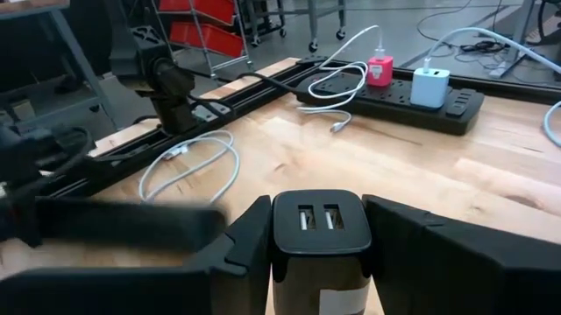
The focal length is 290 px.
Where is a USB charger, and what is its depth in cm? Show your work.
Position in the image: (319, 229)
Endpoints: (273, 252), (372, 252)
Size in the image = 372 - 273 = 99 px
Physical size: about 3.0 cm
Distance = focal length * physical size / size in the image = 290 * 3.0 / 99 = 8.8 cm
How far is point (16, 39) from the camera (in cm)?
249.6
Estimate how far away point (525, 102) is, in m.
0.41
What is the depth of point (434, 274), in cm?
6.2
